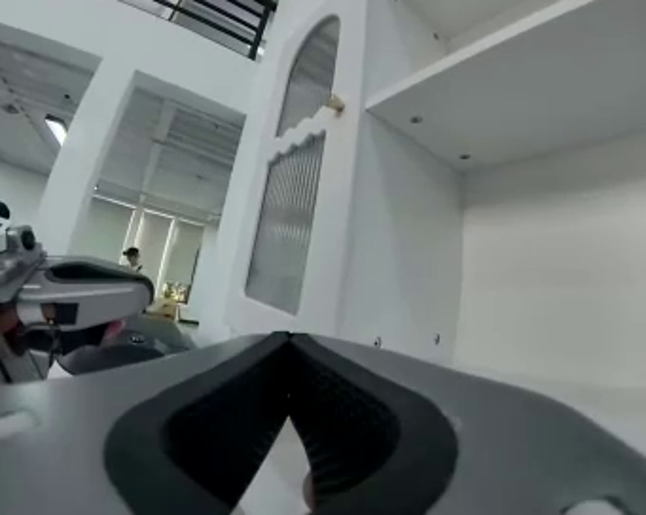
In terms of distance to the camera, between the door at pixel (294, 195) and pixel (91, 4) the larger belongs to pixel (91, 4).
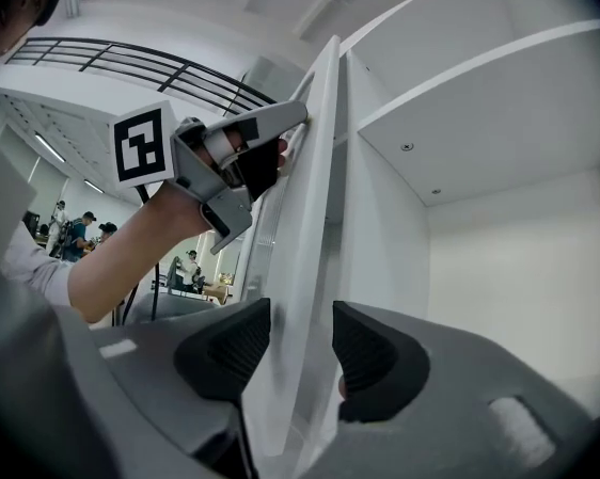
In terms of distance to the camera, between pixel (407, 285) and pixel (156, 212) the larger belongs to pixel (407, 285).
